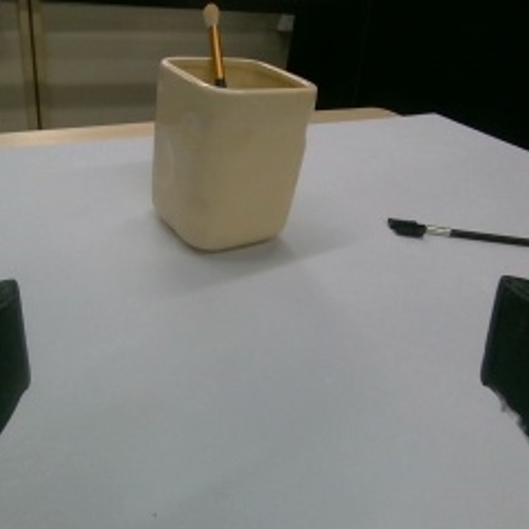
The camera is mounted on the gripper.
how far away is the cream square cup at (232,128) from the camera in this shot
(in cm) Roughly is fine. around 27 cm
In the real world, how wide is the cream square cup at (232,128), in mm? around 96 mm
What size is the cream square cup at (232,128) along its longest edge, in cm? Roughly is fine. around 14 cm
